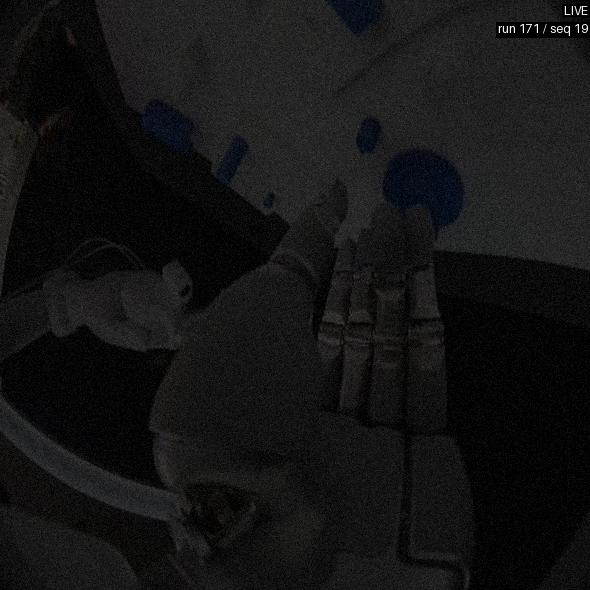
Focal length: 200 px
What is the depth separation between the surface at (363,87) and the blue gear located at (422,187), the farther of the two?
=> Around 2.5 cm.
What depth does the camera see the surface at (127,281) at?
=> Around 26.7 cm.
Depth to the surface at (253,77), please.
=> Around 10.9 cm.
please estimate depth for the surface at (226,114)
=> Around 15.4 cm.
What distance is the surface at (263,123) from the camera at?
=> Around 14.4 cm.
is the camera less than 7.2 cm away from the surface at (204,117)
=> No.
